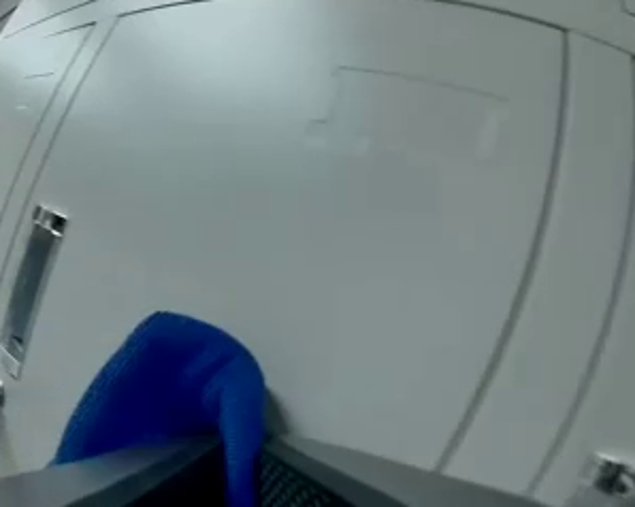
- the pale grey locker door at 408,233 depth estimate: 0.107 m
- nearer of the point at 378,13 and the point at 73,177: The point at 378,13
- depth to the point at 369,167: 0.115 m
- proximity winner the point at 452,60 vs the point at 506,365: The point at 506,365
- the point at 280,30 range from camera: 0.137 m
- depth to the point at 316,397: 0.102 m
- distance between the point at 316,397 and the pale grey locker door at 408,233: 0.062 m
